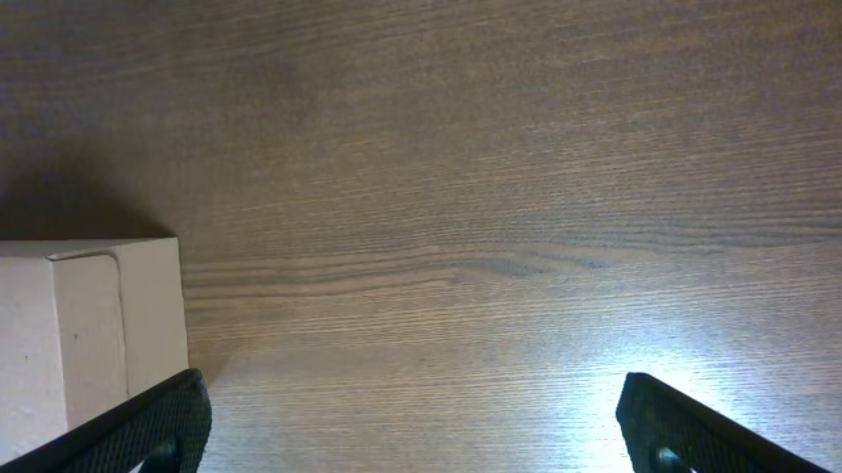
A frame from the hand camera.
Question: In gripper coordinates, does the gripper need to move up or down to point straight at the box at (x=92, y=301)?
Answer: Down.

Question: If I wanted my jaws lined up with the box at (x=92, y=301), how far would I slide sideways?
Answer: Left: 7.3 inches.

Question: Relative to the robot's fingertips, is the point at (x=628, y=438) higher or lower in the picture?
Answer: Lower.

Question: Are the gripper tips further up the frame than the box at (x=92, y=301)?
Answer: No.

